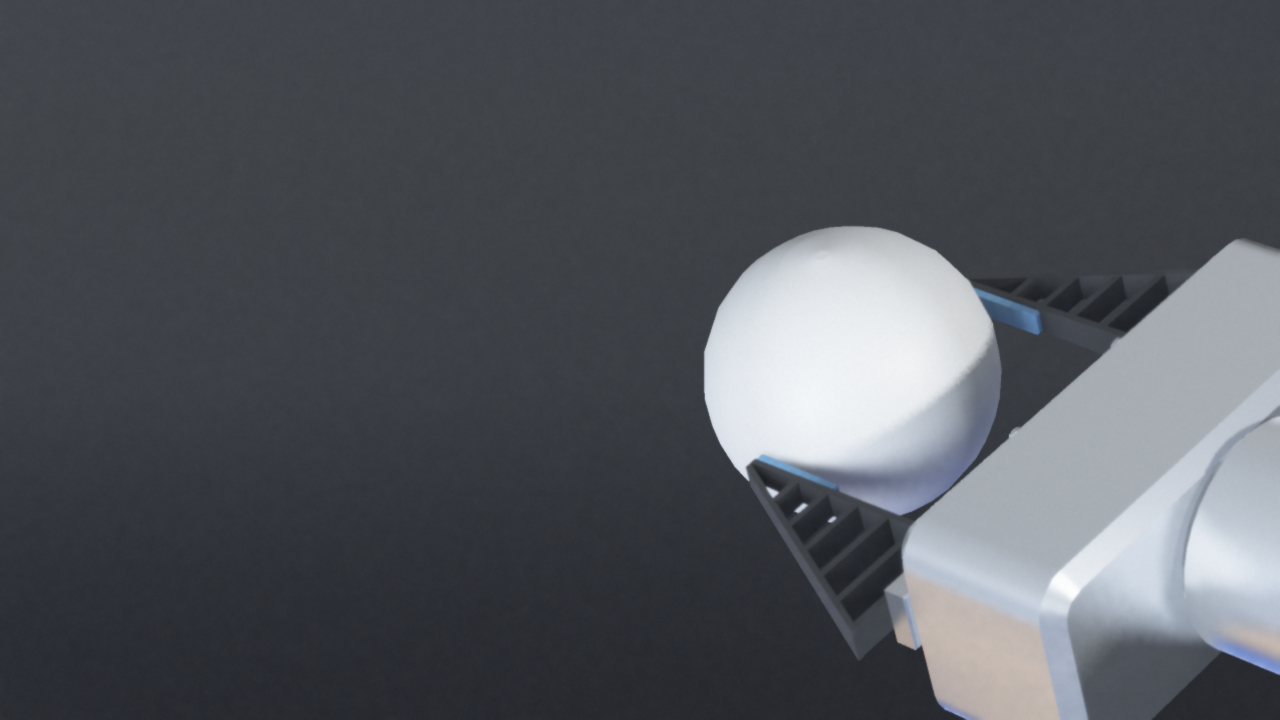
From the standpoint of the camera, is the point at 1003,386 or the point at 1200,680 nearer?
the point at 1003,386

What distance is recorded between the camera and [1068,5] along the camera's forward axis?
120.0 cm

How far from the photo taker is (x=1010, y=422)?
1456 millimetres

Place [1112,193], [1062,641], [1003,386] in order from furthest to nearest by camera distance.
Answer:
[1003,386]
[1112,193]
[1062,641]

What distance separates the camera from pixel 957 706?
0.818 metres

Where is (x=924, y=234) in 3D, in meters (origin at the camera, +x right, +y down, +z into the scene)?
(0.095, -0.042, 1.329)

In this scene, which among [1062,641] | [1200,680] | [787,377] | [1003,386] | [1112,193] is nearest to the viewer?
[1062,641]

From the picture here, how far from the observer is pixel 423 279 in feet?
4.457

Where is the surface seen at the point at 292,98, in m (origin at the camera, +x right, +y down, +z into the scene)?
(-0.110, -0.083, 1.251)

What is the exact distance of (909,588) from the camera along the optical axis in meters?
0.805

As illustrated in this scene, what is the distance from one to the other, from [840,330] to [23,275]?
0.561m

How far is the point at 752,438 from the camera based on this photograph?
0.869 m

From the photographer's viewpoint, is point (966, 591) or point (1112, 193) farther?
point (1112, 193)

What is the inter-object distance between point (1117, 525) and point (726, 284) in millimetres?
582

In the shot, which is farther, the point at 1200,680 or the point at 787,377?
the point at 1200,680

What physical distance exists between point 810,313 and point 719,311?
0.032 m

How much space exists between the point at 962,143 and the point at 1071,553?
0.505 m

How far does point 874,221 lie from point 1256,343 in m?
0.504

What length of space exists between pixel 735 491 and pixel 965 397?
2.122 ft

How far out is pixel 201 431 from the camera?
1465 mm

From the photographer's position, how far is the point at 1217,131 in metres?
1.267

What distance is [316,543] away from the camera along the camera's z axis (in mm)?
1554

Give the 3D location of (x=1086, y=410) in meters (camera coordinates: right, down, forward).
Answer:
(0.092, 0.010, 0.816)
